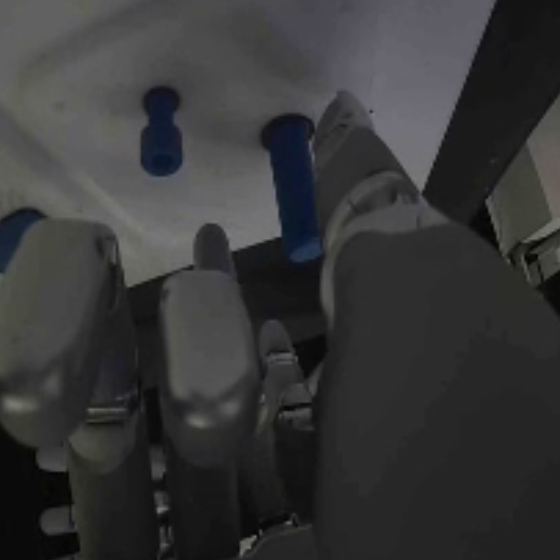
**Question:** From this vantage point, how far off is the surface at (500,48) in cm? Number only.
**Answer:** 13.4

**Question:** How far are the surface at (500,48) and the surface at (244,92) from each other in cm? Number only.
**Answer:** 11.3

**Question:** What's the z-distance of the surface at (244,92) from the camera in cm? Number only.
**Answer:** 12.5

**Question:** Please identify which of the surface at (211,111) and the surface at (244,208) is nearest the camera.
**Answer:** surface at (211,111)

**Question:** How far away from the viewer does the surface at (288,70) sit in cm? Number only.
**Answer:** 12.0

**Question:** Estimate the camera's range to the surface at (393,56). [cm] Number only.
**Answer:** 12.9

